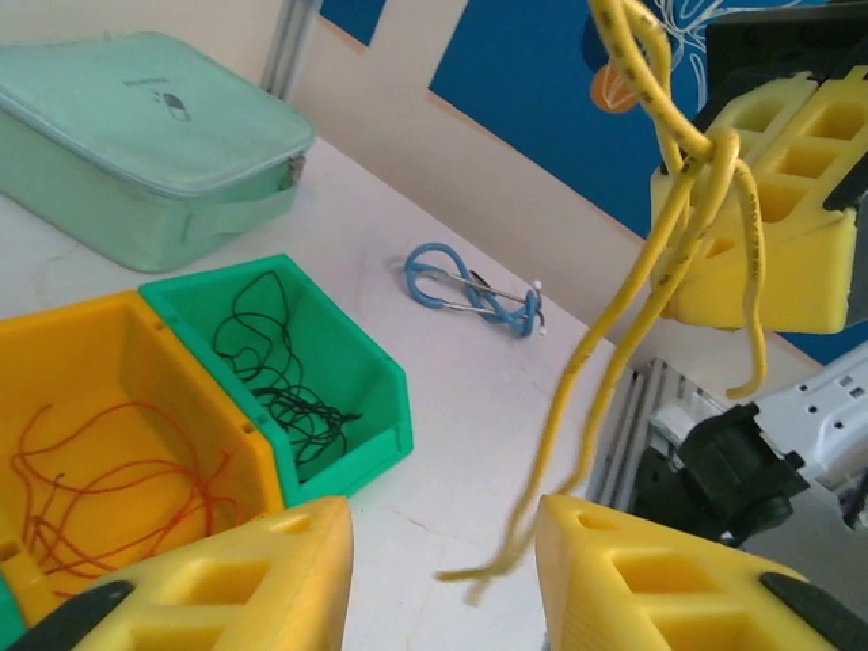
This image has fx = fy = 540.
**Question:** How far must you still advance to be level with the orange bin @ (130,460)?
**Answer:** About 19.0 cm

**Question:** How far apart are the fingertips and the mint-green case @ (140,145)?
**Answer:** About 45.0 cm

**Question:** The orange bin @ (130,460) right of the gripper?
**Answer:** No

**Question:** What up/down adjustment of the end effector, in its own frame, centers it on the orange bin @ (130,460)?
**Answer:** 14.7 cm down

